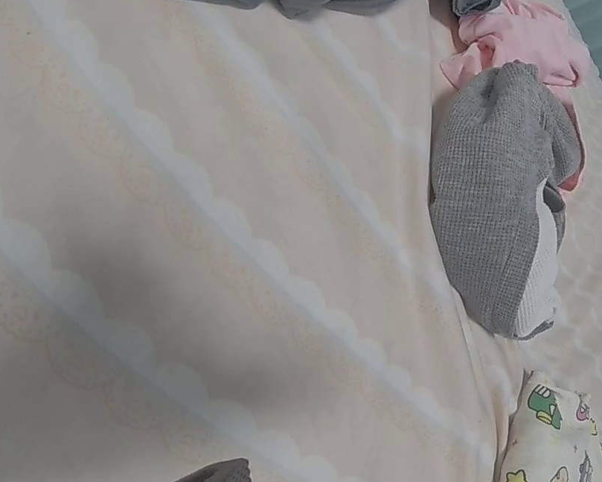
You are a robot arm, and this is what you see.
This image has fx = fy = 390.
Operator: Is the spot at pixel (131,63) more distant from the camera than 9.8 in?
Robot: No
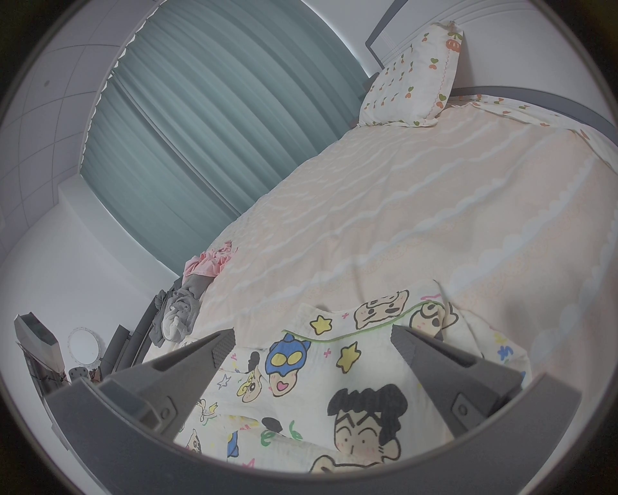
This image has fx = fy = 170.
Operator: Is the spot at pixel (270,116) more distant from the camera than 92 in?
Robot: No
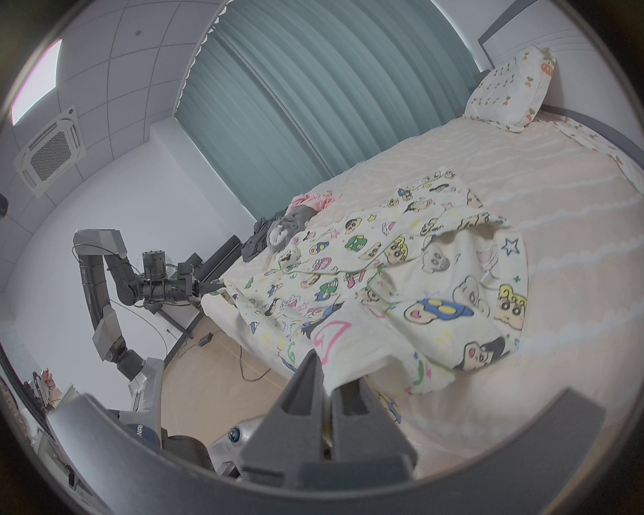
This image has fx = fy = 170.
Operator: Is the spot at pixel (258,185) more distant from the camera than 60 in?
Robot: Yes
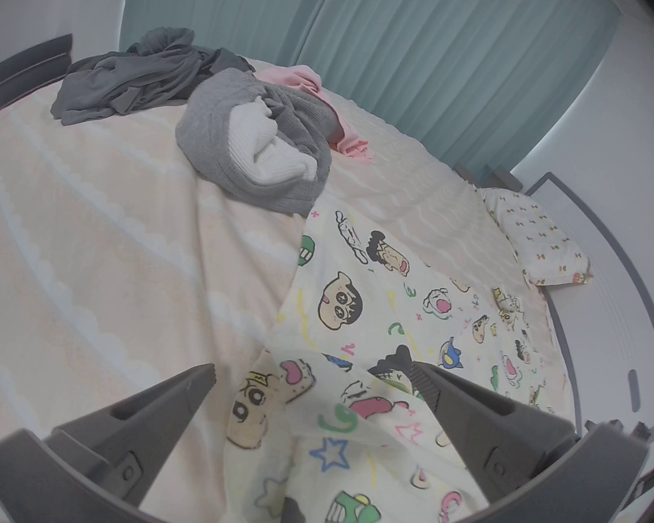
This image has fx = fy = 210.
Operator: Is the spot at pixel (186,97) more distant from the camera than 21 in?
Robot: No
